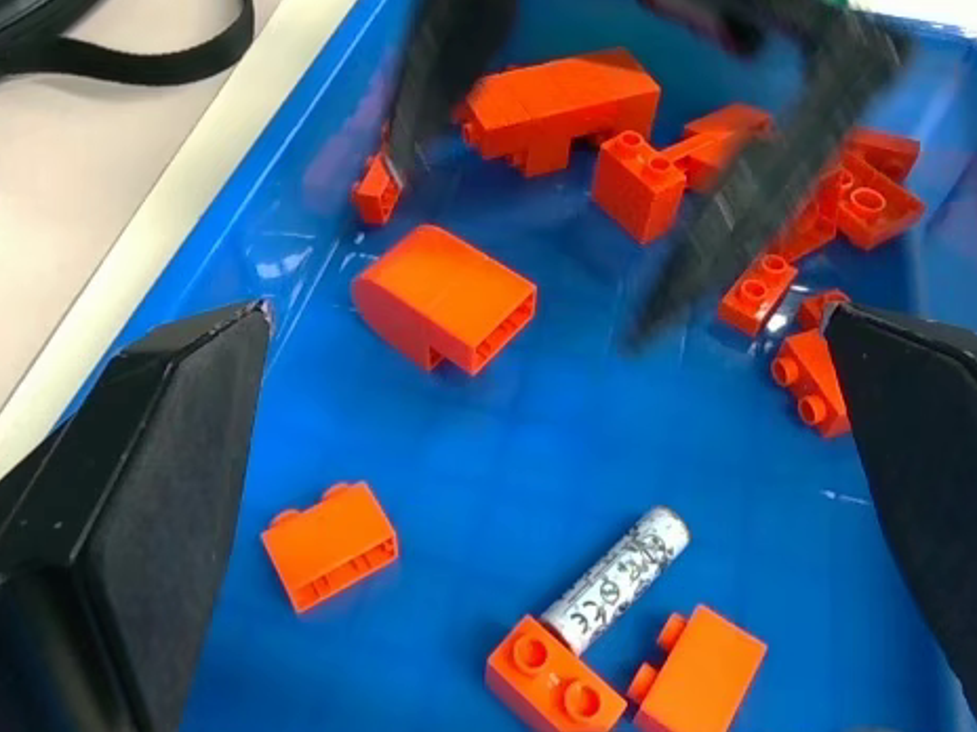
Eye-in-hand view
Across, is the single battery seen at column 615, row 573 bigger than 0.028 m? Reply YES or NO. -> NO
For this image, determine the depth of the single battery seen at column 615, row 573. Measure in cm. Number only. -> 20.0
